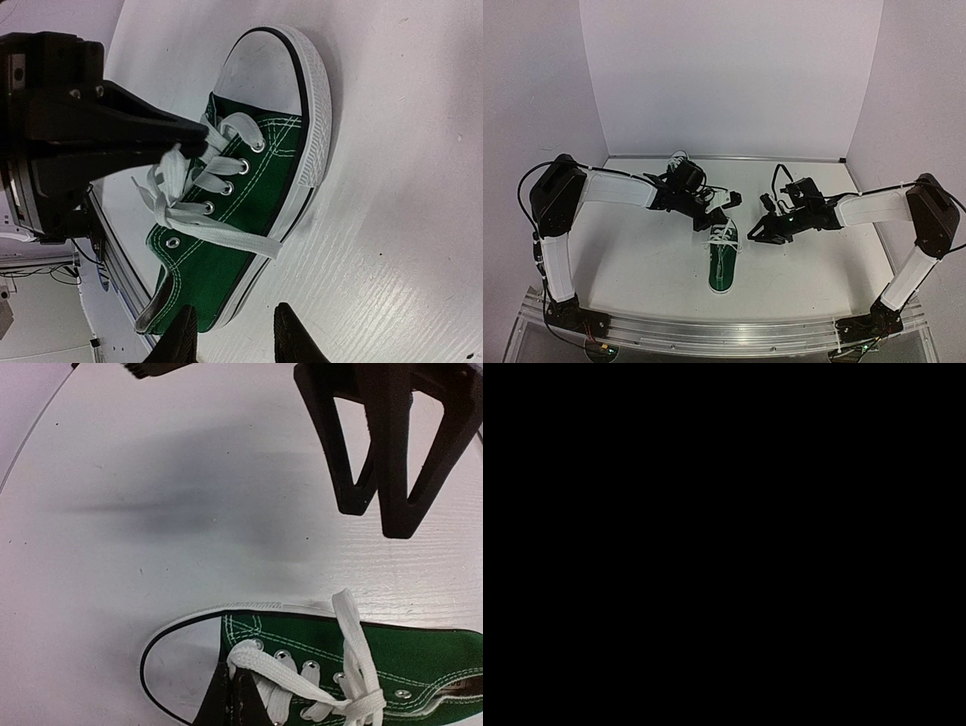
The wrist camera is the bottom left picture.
viewer distance to the spot at pixel (306, 456) (meters): 0.22
the spot at pixel (128, 548) depth (from camera) (meters): 0.22
camera depth of the spot at pixel (328, 623) (meters): 0.14
farther of the spot at pixel (357, 564) and the spot at pixel (315, 468): spot at pixel (315, 468)
camera-to-spot at pixel (406, 687) distance (meters): 0.10
the spot at pixel (302, 578) depth from viewpoint (meters): 0.18
distance from the spot at pixel (302, 578) to the spot at pixel (315, 468) (meters): 0.10
